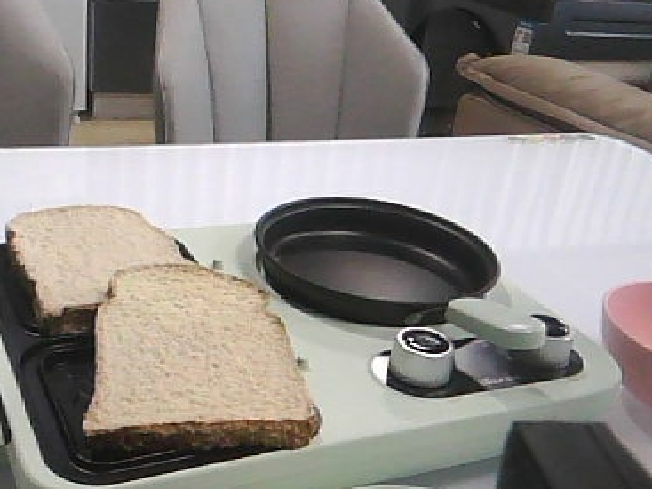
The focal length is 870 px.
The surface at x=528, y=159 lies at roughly 1.098 meters from the camera.
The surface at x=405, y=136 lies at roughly 1.500 meters from the camera.
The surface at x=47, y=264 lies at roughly 0.505 meters from the camera.
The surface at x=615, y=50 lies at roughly 2.225 meters from the camera.
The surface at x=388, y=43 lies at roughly 1.480 meters from the camera.
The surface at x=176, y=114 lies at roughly 1.297 meters from the camera.
